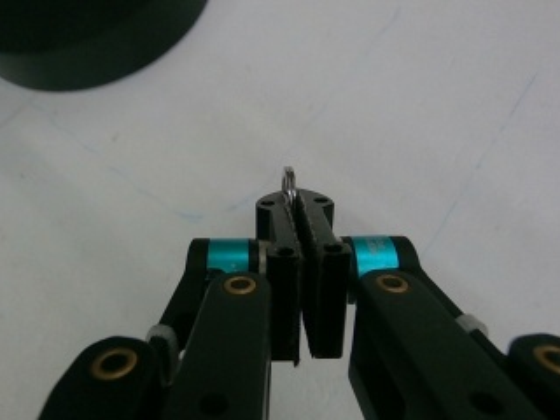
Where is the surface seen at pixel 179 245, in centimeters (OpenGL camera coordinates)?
(-4.3, -1.5, -16.1)

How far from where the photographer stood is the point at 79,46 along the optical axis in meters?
0.162

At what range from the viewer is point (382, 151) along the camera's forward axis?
171 mm

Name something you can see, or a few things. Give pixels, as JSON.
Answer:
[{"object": "small metal ring", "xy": [287, 181]}]

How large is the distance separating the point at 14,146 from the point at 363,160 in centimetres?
17.0

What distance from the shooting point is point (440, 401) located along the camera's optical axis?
47 mm

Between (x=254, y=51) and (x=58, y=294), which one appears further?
(x=254, y=51)

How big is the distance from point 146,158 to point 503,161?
15.7cm

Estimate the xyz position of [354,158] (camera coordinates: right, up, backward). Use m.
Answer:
(0.032, 0.023, -0.171)

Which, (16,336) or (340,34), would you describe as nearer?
(16,336)

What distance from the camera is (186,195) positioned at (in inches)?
6.63

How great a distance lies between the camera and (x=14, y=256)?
0.532 ft

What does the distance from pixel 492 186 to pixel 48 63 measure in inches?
8.04

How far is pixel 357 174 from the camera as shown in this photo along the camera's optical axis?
0.168 metres

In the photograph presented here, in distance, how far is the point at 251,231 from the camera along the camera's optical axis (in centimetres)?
16.2

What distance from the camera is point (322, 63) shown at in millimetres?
187

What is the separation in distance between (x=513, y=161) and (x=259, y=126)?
4.32 inches

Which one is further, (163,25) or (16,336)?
(163,25)
